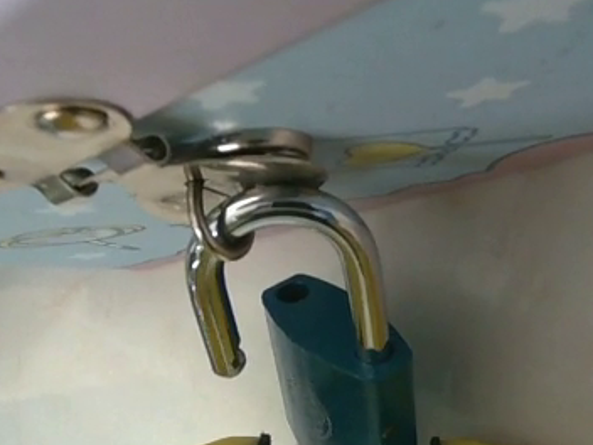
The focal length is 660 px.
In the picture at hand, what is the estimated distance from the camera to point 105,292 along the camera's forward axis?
0.160 m

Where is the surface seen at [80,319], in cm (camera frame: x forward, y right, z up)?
(16.7, -5.3, -2.4)

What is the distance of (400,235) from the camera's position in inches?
4.11

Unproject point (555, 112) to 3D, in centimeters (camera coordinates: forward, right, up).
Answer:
(6.7, 2.7, 1.1)

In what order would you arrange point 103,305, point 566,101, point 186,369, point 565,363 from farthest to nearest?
point 103,305, point 186,369, point 565,363, point 566,101

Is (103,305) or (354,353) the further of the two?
(103,305)

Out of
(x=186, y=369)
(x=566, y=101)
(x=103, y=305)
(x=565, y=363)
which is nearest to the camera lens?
(x=566, y=101)

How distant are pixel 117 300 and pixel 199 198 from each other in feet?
0.307

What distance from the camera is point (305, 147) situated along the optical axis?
0.213 feet

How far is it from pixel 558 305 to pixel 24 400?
150 millimetres

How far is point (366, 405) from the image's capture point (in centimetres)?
7.8

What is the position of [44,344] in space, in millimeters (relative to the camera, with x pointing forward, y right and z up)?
(177, -66, -32)

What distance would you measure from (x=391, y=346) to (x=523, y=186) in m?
0.031

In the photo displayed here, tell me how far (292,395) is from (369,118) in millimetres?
45

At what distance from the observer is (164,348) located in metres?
0.143

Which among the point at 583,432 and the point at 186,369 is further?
the point at 186,369

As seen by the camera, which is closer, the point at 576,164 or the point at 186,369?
the point at 576,164

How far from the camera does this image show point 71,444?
166 millimetres

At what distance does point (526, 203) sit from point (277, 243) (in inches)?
1.91

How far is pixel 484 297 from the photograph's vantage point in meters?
0.094

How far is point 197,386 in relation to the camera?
13.5cm

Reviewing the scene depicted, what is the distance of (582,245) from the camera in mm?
85

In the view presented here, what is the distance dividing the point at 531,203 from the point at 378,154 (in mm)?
30
